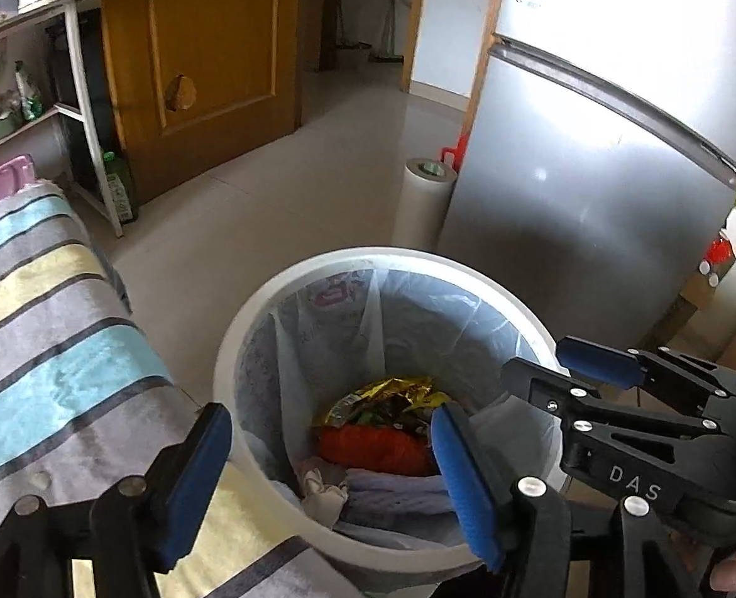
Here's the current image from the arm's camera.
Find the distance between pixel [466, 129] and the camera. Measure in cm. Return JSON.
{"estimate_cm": 106}
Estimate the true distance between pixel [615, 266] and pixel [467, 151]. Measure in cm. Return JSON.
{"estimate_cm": 33}
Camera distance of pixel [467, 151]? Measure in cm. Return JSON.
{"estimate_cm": 65}
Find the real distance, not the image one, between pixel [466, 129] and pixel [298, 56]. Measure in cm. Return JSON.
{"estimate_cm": 76}
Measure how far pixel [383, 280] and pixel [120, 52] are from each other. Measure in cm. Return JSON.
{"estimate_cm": 103}
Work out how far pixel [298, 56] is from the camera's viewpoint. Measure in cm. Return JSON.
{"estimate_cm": 131}
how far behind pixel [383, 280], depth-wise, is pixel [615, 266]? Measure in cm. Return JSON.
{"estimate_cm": 25}
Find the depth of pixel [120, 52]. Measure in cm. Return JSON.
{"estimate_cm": 73}
